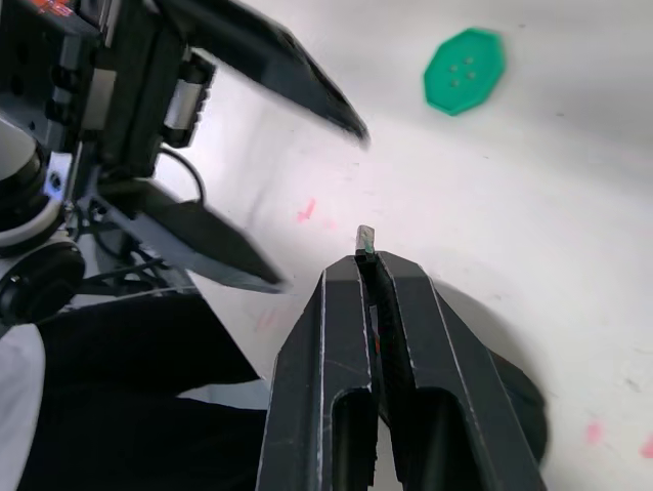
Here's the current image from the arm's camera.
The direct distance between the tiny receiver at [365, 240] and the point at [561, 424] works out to 13 centimetres.
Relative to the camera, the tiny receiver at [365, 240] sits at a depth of 10 centimetres.
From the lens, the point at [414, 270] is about 8 centimetres away.
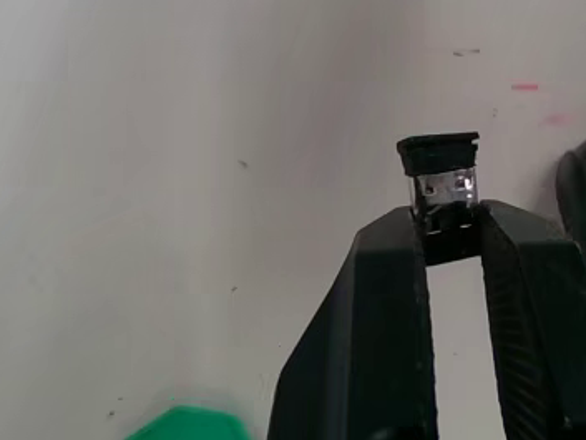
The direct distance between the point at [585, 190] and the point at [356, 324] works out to 16 centimetres.
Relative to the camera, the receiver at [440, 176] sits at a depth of 10 centimetres.
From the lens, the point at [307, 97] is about 27 centimetres away.
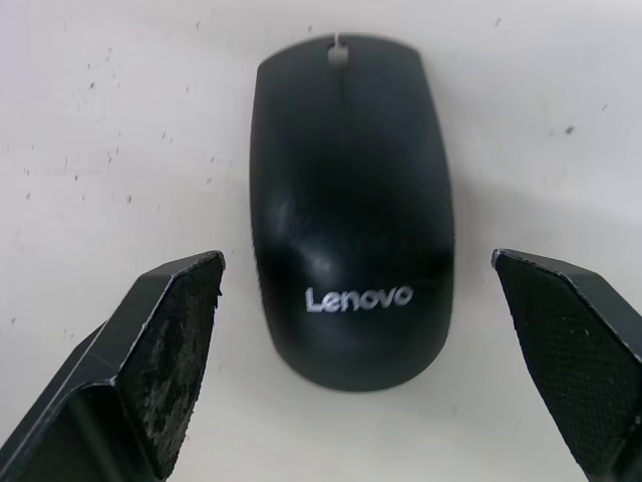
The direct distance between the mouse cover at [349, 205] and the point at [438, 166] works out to 3 centimetres.
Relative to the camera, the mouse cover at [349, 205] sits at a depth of 10 centimetres.
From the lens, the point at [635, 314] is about 6 centimetres away.
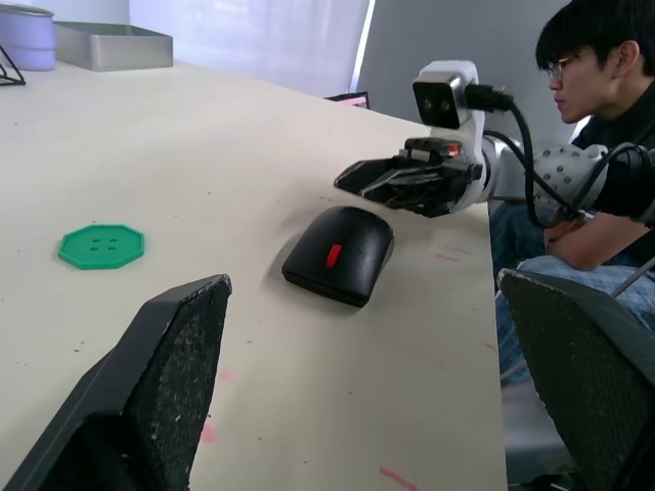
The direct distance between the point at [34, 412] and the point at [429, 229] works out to 31 centimetres.
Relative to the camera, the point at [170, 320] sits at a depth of 7 centimetres.
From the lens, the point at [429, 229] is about 36 centimetres away.
